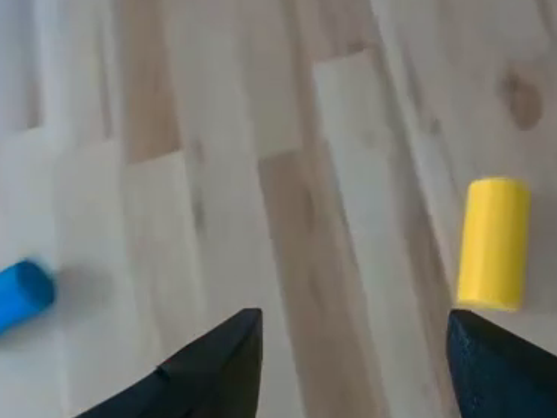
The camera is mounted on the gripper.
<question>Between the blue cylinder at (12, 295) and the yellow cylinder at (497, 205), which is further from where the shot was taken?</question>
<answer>the blue cylinder</answer>
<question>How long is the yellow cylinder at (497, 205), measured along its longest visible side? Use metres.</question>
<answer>approx. 0.061 metres</answer>
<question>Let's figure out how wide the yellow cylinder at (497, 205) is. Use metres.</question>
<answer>approx. 0.029 metres</answer>
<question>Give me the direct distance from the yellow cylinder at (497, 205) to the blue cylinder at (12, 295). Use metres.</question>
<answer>approx. 0.261 metres</answer>
